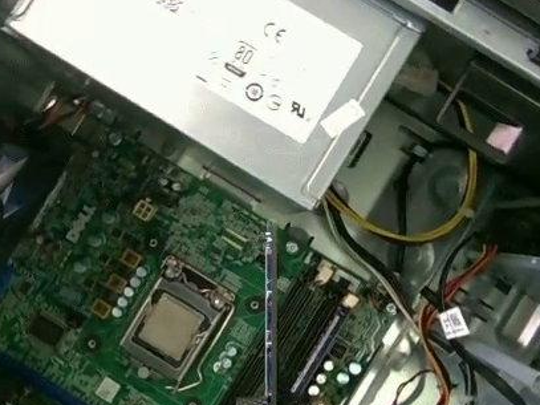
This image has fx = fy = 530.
I need the width of the CPU socket near (179, 318). -> 4.7 centimetres
